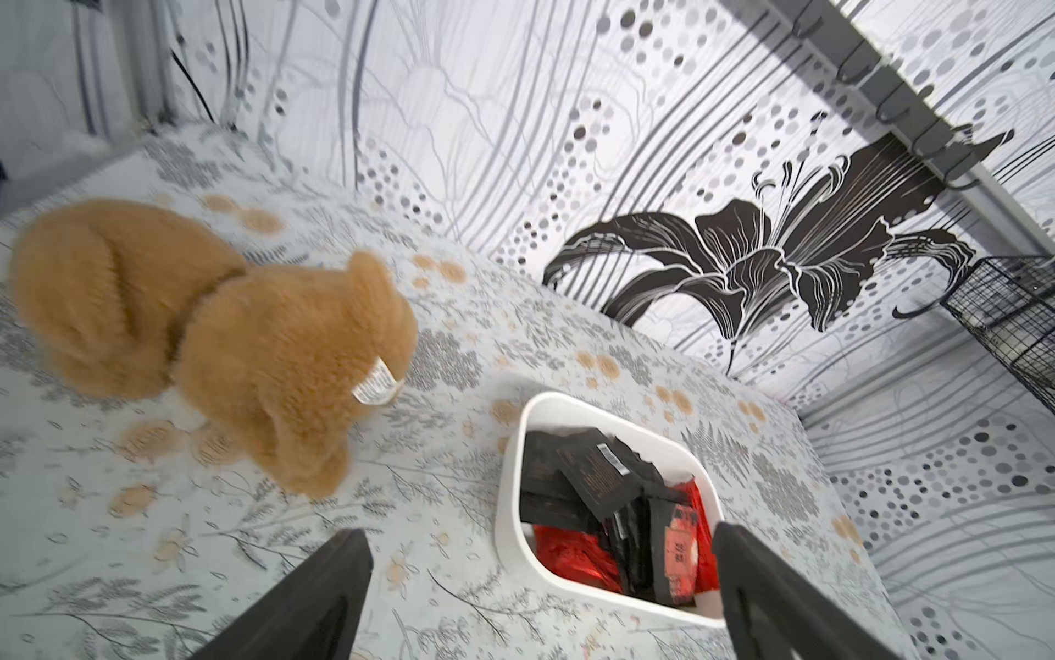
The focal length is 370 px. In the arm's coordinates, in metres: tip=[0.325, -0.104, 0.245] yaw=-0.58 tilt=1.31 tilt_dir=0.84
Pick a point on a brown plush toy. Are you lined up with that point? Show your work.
Brown plush toy: pixel (256, 353)
Where the gripper would land if lowered vertically: below the picture
Gap right in the picture ≈ -0.115 m
Gap up in the picture ≈ 0.119 m
Picture right, in the arm's axes = (cos(yaw), sin(yaw)) = (cos(-0.58), sin(-0.58)) = (0.836, -0.548)
Picture up, in the arm's axes = (-sin(yaw), cos(yaw)) = (0.548, 0.836)
Move = gap right · picture right + gap up · picture up = -0.115 · (0.836, -0.548) + 0.119 · (0.548, 0.836) = (-0.031, 0.163) m
Target = tip + move = (0.325, -0.104) + (-0.031, 0.163) = (0.294, 0.059) m
Distance to move = √((-0.031)² + 0.163²) = 0.166 m
Lined up (within 0.02 m)? 0.166 ≥ 0.02, so no
